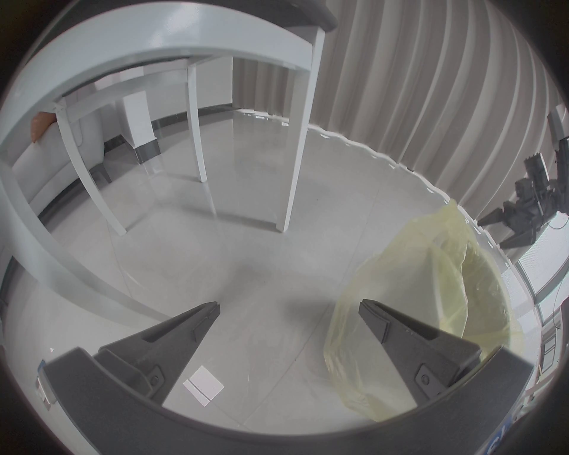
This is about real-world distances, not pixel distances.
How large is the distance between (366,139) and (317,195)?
95.8cm

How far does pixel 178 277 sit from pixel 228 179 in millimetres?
399

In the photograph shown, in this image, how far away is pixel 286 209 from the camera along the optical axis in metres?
0.360

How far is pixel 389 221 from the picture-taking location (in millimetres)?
526

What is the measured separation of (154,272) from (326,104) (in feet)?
4.960

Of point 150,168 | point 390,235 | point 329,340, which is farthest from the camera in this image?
point 150,168

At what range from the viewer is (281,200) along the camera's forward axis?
0.357 m

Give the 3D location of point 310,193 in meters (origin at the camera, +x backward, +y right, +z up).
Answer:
(-0.560, 0.094, 0.130)

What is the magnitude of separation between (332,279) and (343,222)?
0.681 ft

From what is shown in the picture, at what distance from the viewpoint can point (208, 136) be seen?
2.829ft

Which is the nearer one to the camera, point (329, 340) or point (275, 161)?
point (329, 340)

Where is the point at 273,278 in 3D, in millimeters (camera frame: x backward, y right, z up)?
(-337, -27, -113)

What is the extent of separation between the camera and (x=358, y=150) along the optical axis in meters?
1.041

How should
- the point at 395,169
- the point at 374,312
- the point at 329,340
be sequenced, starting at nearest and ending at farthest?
the point at 374,312
the point at 329,340
the point at 395,169

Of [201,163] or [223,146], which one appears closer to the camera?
[201,163]

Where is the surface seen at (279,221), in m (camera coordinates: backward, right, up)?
(-0.399, -0.013, 0.020)

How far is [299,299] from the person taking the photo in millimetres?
313

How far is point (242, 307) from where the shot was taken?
0.286 meters

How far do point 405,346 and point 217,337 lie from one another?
0.308 metres

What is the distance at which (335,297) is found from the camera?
32.3 centimetres

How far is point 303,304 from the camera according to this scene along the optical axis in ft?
1.006

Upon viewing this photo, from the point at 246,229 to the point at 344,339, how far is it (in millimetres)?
352

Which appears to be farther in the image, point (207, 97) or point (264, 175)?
point (207, 97)
